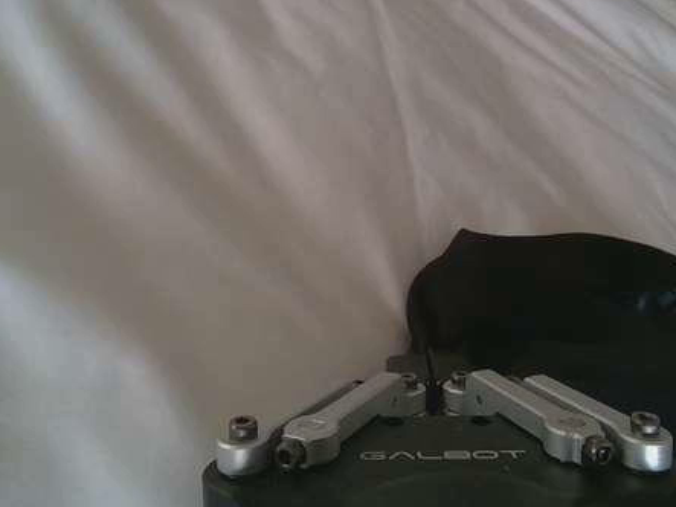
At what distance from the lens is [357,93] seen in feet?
1.01

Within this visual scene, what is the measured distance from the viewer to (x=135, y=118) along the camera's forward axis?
0.24 m

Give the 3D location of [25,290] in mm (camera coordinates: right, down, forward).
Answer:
(-82, 10, 166)

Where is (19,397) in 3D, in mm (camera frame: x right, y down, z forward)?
(-74, 33, 148)

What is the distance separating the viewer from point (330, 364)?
0.646 ft

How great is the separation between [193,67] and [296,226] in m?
0.10

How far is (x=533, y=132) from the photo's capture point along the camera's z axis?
1.153 feet

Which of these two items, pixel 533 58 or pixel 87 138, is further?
pixel 533 58

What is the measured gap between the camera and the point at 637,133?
0.40 meters

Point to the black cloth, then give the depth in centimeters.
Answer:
(634,327), 24.9 centimeters

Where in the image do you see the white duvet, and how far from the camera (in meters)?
[206, 127], 0.257 meters

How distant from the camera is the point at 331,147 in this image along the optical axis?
0.895ft

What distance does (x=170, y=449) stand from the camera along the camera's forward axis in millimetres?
152

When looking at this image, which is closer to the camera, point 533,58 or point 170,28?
point 170,28

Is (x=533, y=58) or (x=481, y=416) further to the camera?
(x=533, y=58)

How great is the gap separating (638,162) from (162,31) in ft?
0.97

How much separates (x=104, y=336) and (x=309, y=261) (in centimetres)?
8.0

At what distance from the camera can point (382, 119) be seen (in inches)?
11.78

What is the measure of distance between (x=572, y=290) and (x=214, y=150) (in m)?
0.16
